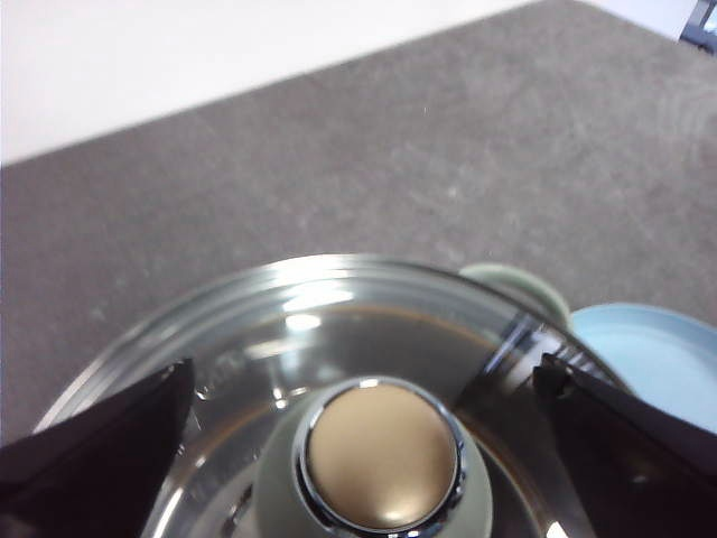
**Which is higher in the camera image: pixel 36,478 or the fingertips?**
The fingertips.

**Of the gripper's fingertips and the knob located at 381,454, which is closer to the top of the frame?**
The gripper's fingertips.

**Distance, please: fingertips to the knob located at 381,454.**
About 2.5 cm.

